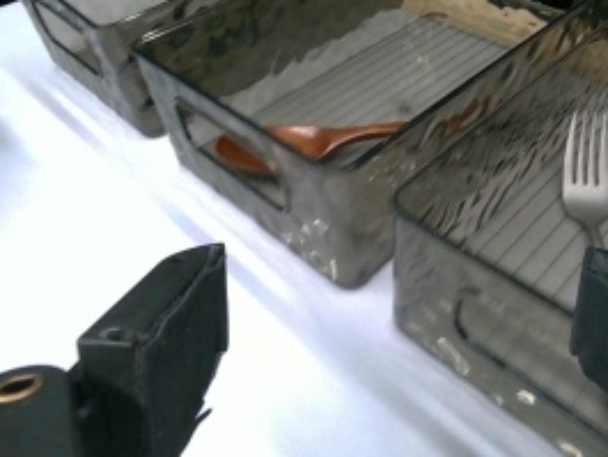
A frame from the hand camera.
I want to know how far pixel x=76, y=334 is from the camera.
A) 23.9 cm B) 43.5 cm

A)

How much distance separates the camera from the fork @ x=586, y=177?
A) 15.2 cm B) 9.0 cm C) 44.2 cm D) 26.0 cm

D)

I want to know how far pixel x=329, y=233 is from the fork @ x=586, y=177.
A) 6.4 cm B) 15.5 cm C) 24.1 cm D) 10.0 cm

B)

I'd like to know the distance between pixel x=239, y=269 and pixel x=496, y=253.
A) 12.7 cm B) 4.0 cm C) 7.1 cm D) 22.7 cm

A)

Give me the depth of pixel x=239, y=269.
A) 25.2 cm B) 42.9 cm

A)

Out of pixel x=304, y=407 and pixel x=496, y=253, which one is the farther away?
A) pixel x=304, y=407 B) pixel x=496, y=253

B)

